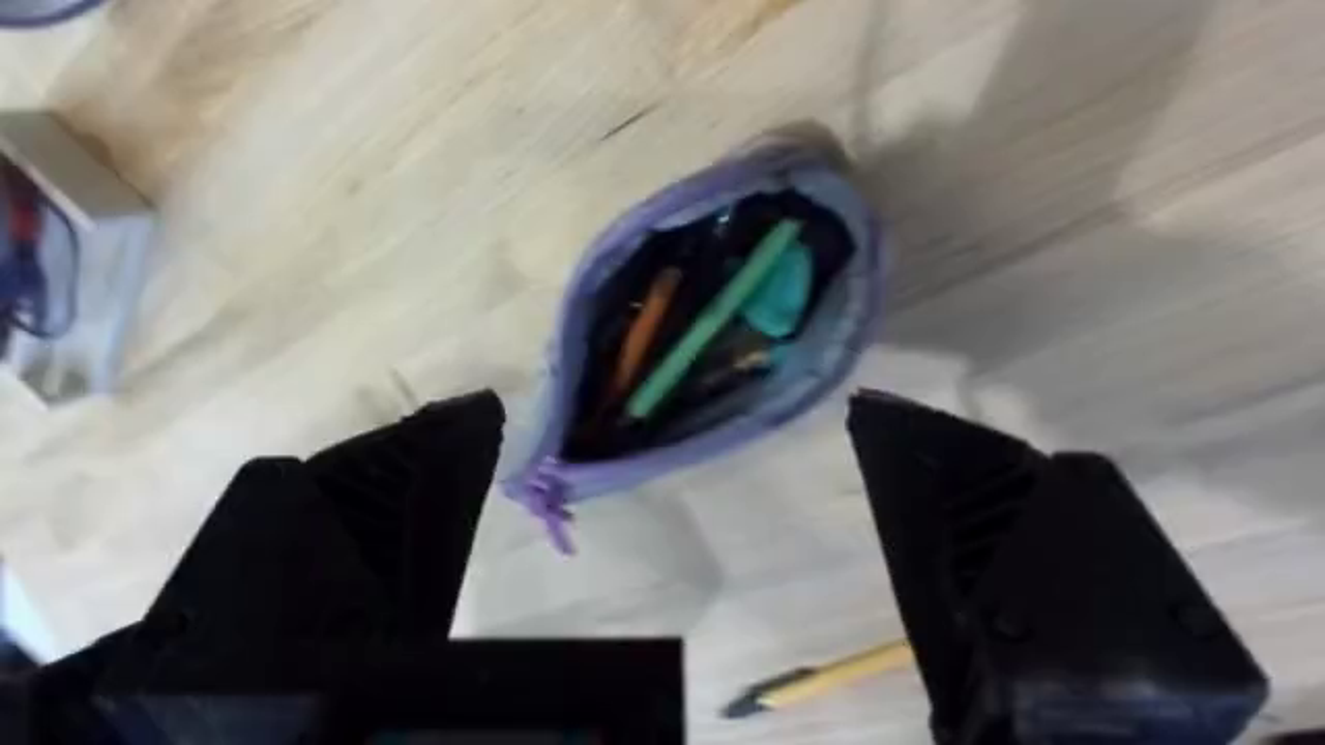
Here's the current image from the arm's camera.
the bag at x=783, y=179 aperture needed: 3.9 in
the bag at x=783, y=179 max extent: 6.3 in
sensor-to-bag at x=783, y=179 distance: 11.6 in
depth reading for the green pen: 13.5 in
